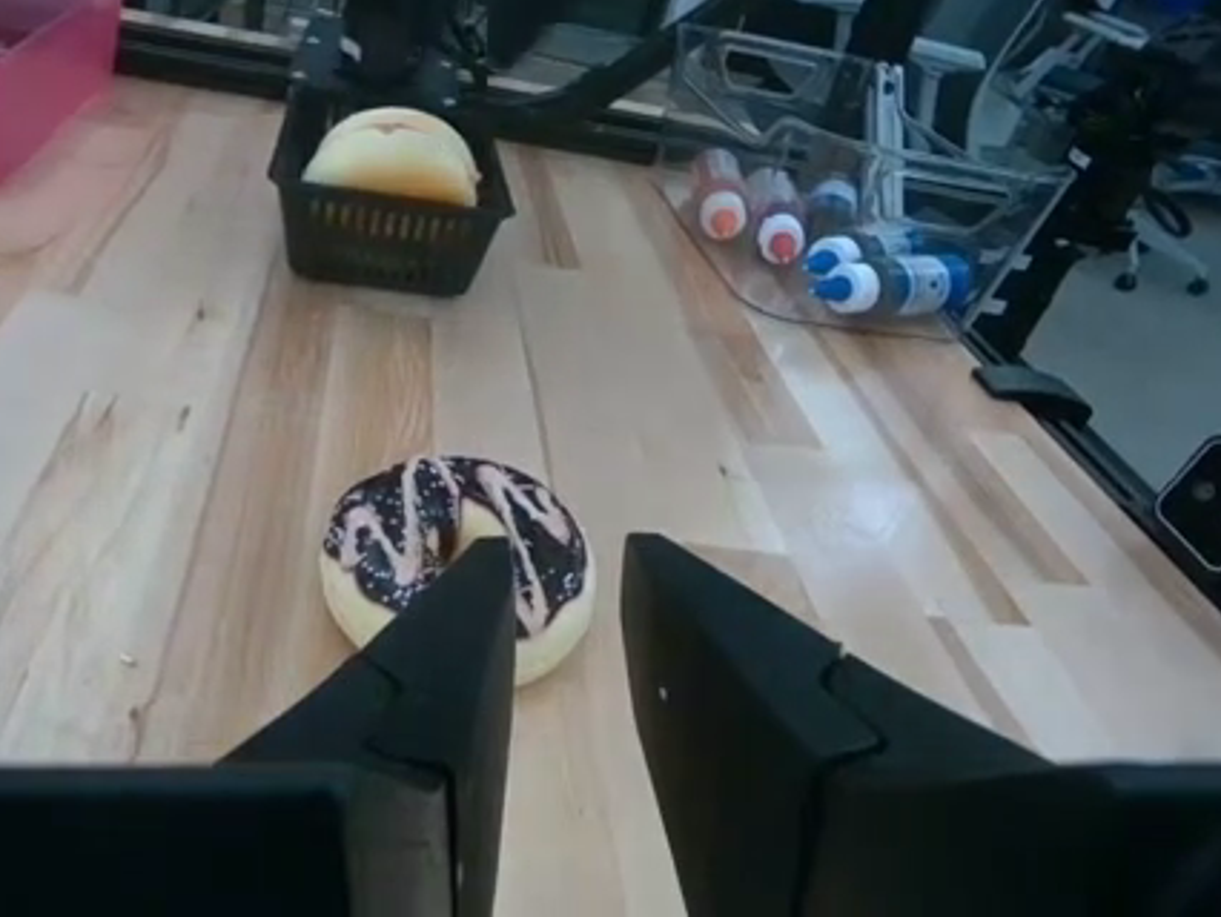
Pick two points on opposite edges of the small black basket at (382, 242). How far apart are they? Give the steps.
Real span ≈ 10.4 cm
Opposite edges: (271, 174), (494, 229)
Span in the image = sqrt((494 - 271)^2 + (229 - 174)^2) = 230 px
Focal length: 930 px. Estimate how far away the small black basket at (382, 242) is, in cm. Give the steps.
Distance from the camera = focal length * real span / span in the image = 930 * 10.4 / 230 = 42.1 cm
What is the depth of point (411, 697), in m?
0.067
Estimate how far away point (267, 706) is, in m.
0.249
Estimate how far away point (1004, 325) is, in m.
0.750
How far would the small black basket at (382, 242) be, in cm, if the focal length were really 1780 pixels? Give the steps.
Distance from the camera = focal length * real span / span in the image = 1780 * 10.4 / 230 = 80.5 cm
